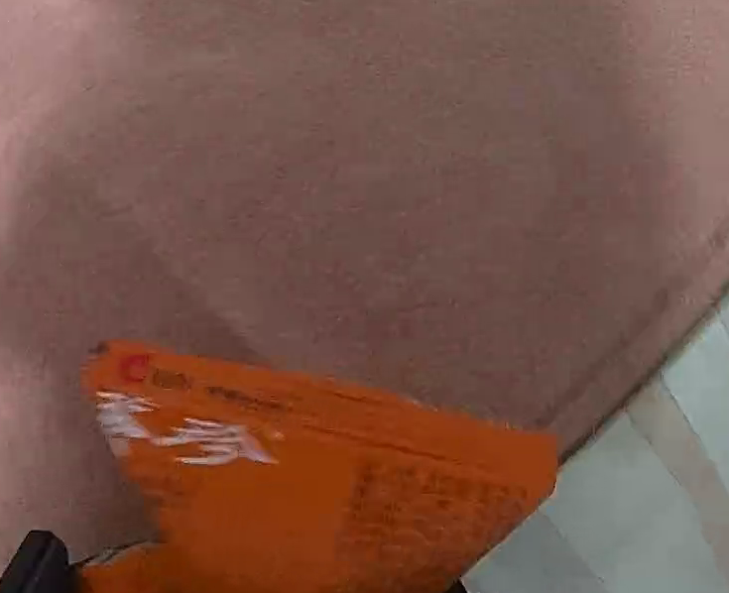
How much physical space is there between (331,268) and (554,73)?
59 mm

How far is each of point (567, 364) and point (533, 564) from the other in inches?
1.66

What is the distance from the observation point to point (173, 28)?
0.106 m

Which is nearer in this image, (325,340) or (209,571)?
(209,571)

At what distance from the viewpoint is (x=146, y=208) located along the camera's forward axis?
109mm

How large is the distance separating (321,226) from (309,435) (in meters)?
0.046

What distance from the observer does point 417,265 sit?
0.112 metres

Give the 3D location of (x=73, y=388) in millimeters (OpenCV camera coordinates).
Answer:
(-59, 18, 113)

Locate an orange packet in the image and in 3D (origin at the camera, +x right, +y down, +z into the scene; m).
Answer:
[304,537], at (-0.007, 0.033, 0.078)

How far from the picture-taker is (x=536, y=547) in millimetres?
115

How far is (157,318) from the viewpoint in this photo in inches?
4.39

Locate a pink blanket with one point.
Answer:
(225, 52)

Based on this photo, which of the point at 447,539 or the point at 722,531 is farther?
the point at 722,531

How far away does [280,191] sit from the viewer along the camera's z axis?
11.0 cm

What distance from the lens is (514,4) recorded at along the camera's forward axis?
0.359 ft

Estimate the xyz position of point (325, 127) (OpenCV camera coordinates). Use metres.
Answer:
(-0.006, -0.031, 0.109)

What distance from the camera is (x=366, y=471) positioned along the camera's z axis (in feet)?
0.253

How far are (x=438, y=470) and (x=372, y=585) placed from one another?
0.066 ft
